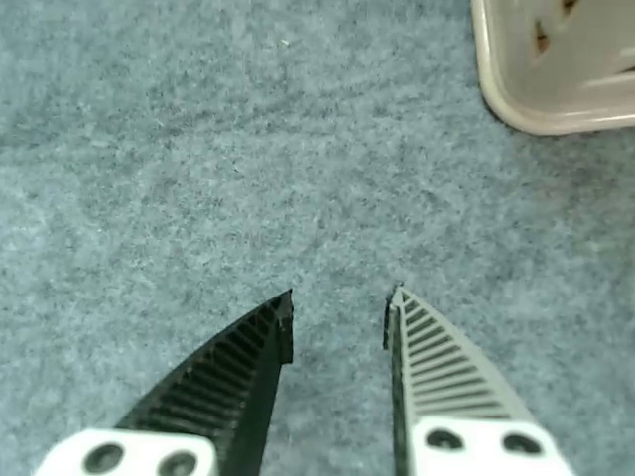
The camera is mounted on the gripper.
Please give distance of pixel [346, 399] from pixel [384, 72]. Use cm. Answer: 9.3
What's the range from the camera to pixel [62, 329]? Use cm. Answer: 13.8
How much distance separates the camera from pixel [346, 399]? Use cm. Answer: 12.4
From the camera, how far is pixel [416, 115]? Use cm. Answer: 12.8
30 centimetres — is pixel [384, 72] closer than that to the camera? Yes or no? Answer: Yes.
